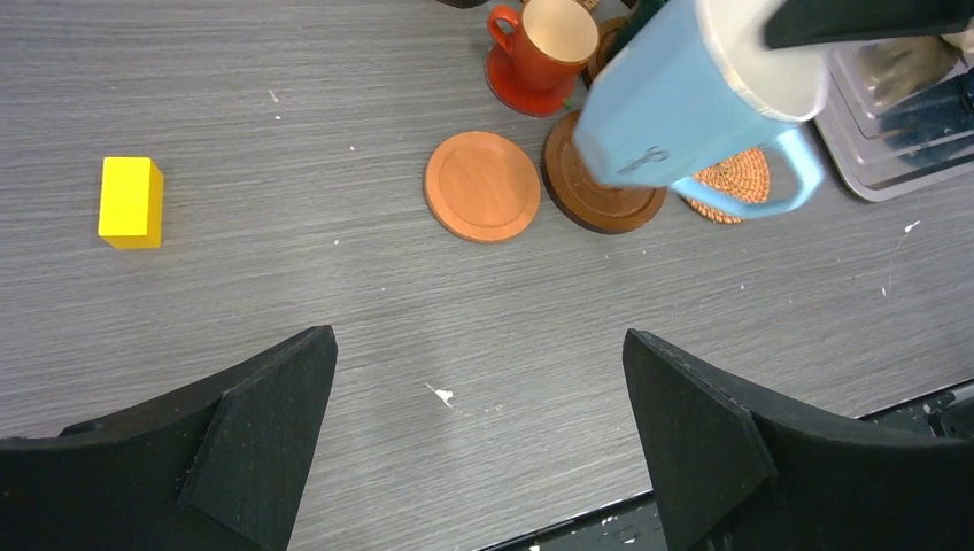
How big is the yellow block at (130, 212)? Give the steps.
Real size ≈ 5.5 cm
Edge pixels: (130, 156), (130, 248)
Size in pixels = 248 - 156 = 92 px
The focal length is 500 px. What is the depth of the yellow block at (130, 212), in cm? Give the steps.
Distance from the camera = focal length · real size / size in pixels = 500 · 5.5 / 92 = 29.9 cm
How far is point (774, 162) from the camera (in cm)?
46.6
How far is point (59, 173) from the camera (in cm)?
30.7
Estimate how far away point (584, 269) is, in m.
0.384
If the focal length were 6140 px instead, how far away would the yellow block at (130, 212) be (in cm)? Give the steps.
Distance from the camera = focal length · real size / size in pixels = 6140 · 5.5 / 92 = 367.1 cm
